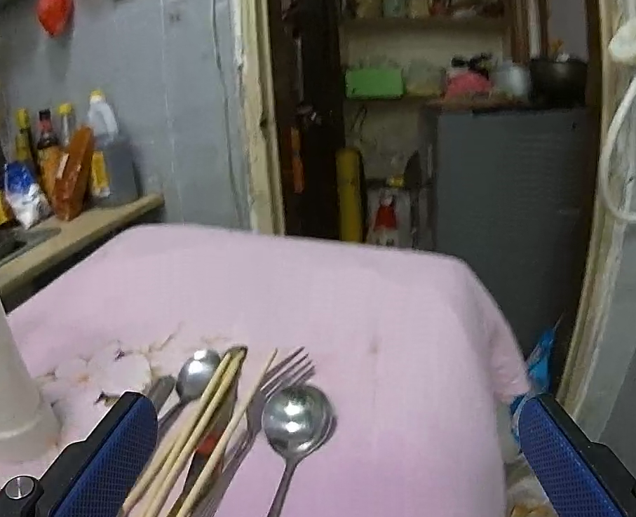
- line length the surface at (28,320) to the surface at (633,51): 91.5 cm
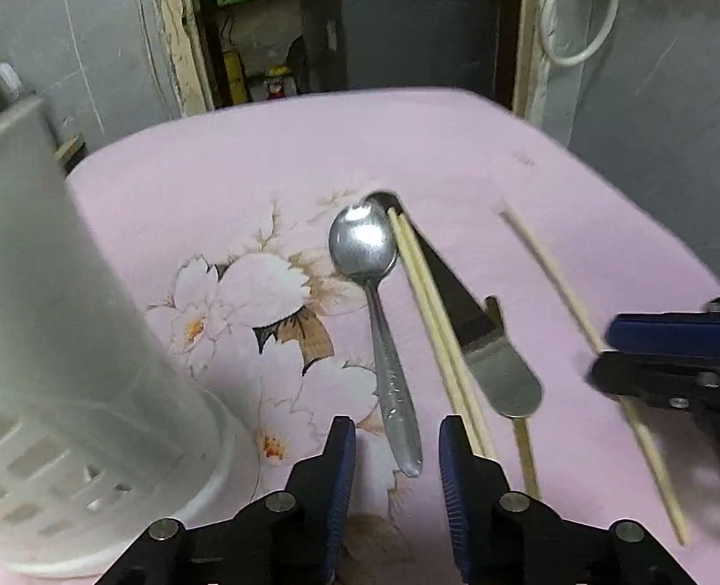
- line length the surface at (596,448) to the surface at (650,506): 3.3 cm
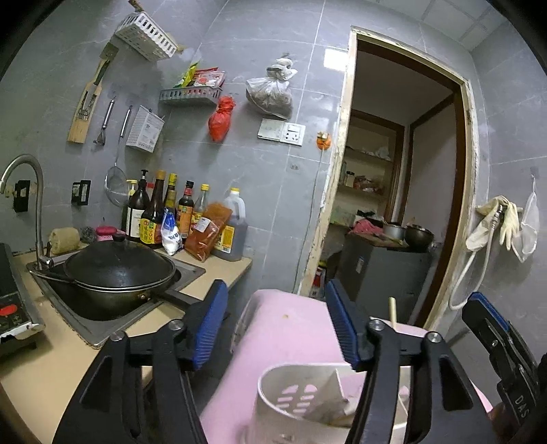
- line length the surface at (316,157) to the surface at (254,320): 60.3 cm
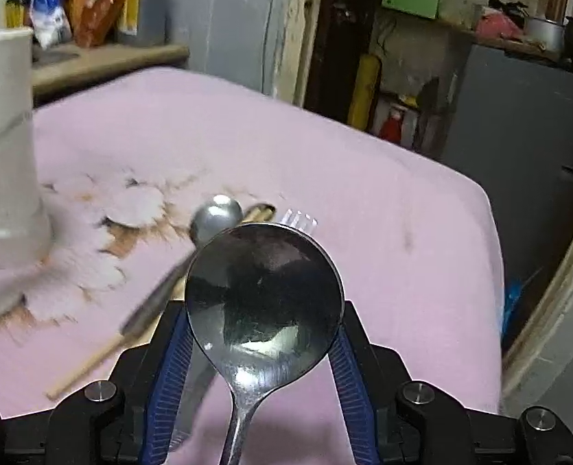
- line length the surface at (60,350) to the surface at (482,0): 209.2 cm
